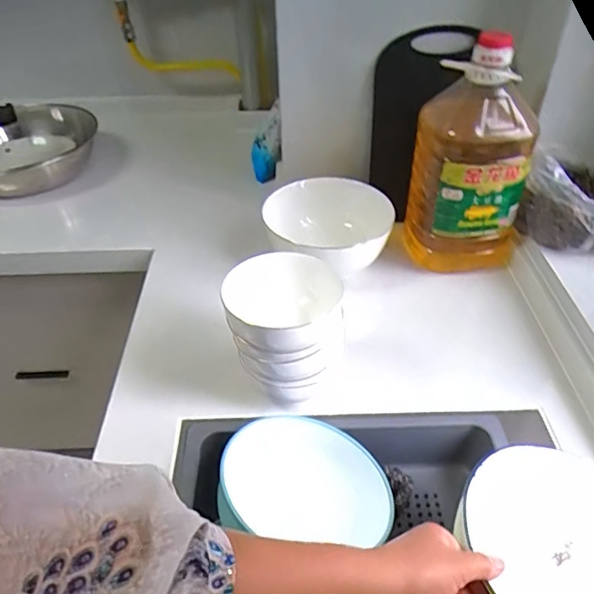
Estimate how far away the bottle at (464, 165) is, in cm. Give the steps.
Endpoints: (492, 30), (458, 271)
Actual size: about 36.3 cm
Apparent size = sqrt((492 - 458)^2 + (271 - 30)^2) = 243 px
Focal length: about 520 px
Distance from the camera = focal length * actual size / apparent size = 520 * 36.3 / 243 = 77.7 cm
